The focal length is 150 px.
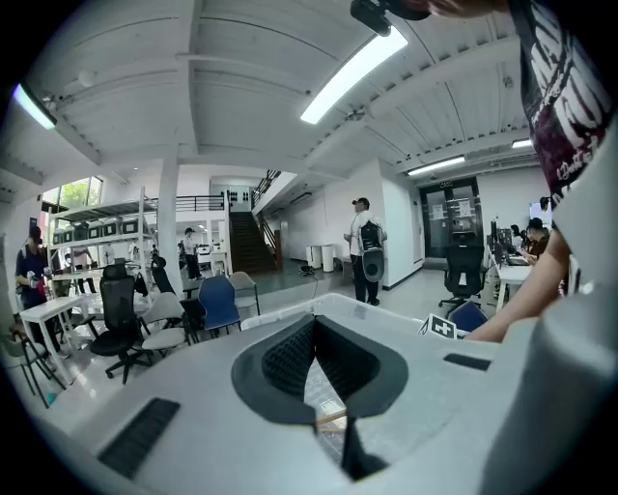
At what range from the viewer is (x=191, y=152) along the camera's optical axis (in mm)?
1663

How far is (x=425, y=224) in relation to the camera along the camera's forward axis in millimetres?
4072

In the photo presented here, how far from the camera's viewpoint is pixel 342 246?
3771mm

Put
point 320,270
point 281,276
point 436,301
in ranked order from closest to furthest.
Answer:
point 436,301
point 281,276
point 320,270

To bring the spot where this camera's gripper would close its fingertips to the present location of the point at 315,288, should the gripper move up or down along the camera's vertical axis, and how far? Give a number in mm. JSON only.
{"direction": "down", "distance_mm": 860}

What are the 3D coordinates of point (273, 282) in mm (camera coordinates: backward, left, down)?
(-3155, 838, 845)

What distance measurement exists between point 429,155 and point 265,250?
5396mm

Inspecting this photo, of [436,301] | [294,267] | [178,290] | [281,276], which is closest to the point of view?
[178,290]

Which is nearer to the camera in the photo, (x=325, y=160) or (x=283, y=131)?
(x=283, y=131)

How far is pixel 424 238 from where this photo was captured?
411.3 centimetres

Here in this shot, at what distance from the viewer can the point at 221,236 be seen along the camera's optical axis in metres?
4.688

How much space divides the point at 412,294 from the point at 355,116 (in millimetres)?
2999

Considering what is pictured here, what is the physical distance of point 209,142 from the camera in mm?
1744

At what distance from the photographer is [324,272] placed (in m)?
3.764

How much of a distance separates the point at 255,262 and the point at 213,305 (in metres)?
3.136

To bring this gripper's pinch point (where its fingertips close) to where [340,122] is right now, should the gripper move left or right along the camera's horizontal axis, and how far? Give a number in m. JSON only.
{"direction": "right", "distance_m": 0.411}

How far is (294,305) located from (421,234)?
430.6 cm

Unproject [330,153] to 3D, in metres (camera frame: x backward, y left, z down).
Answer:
(-2.567, -0.383, -1.803)

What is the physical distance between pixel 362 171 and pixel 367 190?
48.0cm

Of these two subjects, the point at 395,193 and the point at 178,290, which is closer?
the point at 178,290

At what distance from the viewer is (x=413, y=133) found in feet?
5.868

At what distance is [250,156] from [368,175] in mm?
2410

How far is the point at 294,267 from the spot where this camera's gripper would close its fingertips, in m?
4.592

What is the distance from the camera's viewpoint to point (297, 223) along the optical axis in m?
5.496

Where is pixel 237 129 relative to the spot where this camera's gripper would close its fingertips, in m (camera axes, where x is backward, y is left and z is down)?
(-1.514, 1.067, -1.716)

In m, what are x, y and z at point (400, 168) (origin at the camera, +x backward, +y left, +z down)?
(-2.899, -2.103, -1.808)
